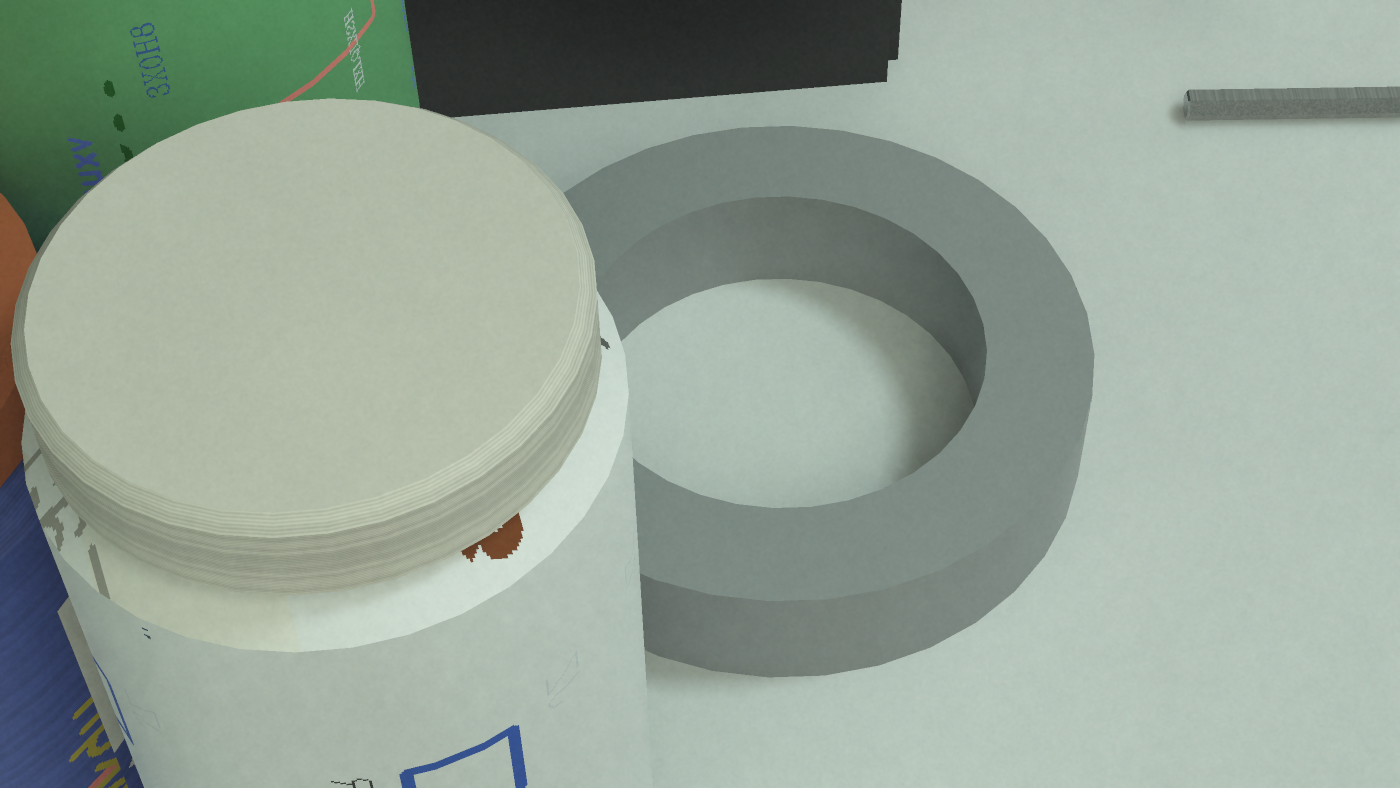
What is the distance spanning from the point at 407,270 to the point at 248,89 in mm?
73

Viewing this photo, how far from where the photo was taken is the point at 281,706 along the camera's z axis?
277 millimetres

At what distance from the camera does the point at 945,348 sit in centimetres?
46.7

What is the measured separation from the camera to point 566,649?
29.3 centimetres

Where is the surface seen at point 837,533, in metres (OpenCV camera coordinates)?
(0.024, 0.024, 0.410)

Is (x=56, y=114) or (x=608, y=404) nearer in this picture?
(x=608, y=404)

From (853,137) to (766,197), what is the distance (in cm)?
2.4

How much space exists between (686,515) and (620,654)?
102 millimetres

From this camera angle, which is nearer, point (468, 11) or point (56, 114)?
point (56, 114)

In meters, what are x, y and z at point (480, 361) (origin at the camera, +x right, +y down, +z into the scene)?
(-0.025, -0.004, 0.268)

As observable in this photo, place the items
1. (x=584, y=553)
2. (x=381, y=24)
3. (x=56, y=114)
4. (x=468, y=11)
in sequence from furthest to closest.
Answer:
(x=468, y=11) > (x=381, y=24) > (x=56, y=114) > (x=584, y=553)

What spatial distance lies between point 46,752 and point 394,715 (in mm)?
84

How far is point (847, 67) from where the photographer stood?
51.2cm

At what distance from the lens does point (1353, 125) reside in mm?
505

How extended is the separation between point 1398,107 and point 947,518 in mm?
163

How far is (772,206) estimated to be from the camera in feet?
1.52

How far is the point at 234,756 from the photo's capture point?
0.947 feet

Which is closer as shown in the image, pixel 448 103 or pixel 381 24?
pixel 381 24

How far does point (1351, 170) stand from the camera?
0.50 m

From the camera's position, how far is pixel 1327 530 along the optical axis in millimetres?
438

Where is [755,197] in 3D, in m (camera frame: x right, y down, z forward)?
(0.011, -0.039, 0.461)

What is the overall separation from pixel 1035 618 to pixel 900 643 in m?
0.03

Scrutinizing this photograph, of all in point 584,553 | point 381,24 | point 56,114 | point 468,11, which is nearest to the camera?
point 584,553
